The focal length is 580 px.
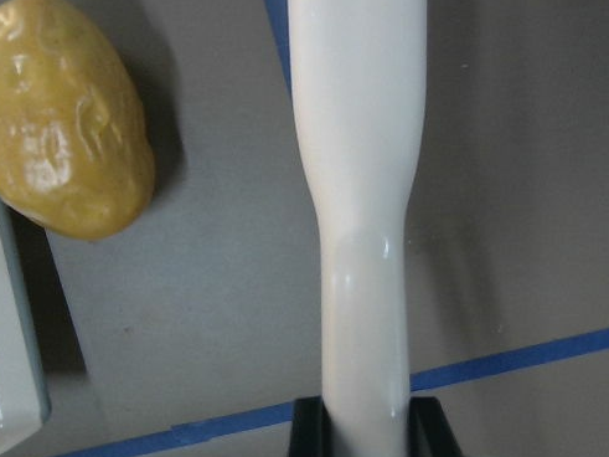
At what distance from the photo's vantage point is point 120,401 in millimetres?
278

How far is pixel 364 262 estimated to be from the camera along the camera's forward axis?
0.519 feet

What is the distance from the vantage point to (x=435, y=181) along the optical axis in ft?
0.812

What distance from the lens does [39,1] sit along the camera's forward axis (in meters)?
0.205

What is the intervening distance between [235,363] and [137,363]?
0.153 feet

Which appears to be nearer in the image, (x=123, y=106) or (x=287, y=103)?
(x=123, y=106)

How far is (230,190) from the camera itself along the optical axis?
10.03 inches

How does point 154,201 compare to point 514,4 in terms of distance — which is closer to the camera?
point 514,4

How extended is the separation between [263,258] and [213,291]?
28mm

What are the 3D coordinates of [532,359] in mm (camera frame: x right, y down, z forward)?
(104, 60, 260)

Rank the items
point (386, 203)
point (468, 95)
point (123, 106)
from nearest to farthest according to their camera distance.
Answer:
point (386, 203), point (123, 106), point (468, 95)

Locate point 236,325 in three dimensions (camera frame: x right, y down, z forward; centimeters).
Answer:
(-3.1, 4.5, 26.7)

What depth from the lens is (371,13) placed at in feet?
0.520

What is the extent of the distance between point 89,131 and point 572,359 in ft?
0.740

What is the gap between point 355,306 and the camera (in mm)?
156

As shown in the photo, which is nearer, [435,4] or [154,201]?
[435,4]

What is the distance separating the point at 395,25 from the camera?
160mm

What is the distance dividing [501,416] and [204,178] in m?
0.175

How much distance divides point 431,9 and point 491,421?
18.7cm

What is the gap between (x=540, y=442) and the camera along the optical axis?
0.878ft

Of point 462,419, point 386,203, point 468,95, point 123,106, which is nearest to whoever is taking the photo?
point 386,203

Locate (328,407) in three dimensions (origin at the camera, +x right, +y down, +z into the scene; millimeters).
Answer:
(6, 49, 156)

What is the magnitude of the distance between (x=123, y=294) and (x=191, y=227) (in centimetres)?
4.6
